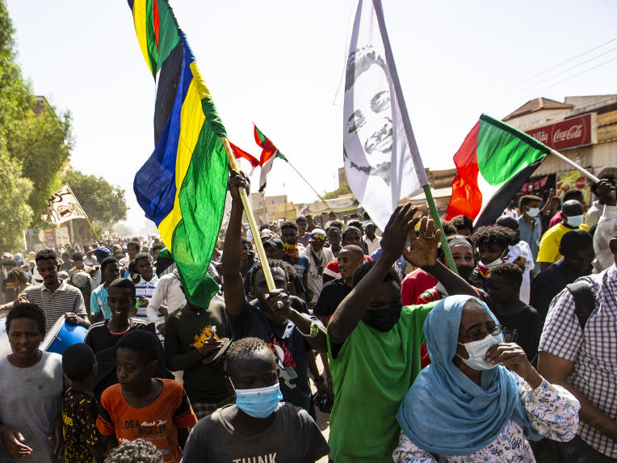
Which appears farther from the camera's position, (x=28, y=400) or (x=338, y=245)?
(x=338, y=245)

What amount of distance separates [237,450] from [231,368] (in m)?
0.31

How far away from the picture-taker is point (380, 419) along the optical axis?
2.17m

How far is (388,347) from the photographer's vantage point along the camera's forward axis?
2.27m

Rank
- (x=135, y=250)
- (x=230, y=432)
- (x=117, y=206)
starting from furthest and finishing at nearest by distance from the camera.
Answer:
(x=117, y=206)
(x=135, y=250)
(x=230, y=432)

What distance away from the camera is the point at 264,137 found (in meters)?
8.68

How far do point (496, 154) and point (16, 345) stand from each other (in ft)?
14.6

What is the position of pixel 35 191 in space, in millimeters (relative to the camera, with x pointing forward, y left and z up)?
(22966, 13910, 2059)

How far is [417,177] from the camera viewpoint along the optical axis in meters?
2.91

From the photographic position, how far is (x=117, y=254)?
11.2 metres

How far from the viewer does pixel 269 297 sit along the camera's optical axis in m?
2.17

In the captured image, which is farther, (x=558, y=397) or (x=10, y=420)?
(x=10, y=420)

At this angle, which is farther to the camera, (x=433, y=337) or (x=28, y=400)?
(x=28, y=400)

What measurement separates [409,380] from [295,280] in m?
2.47

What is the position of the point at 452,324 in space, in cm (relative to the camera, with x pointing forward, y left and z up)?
(200, -60, -39)

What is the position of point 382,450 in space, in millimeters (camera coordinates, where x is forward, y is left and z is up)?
(2158, -330, -989)

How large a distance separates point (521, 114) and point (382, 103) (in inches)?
1380

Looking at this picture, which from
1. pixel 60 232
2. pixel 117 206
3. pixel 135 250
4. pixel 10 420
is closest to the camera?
pixel 10 420

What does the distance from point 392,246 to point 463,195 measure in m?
3.26

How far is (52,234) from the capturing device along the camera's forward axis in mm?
38722

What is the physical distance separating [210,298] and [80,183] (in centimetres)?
6012

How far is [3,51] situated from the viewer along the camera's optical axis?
1980cm

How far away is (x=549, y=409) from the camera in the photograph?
1.96m
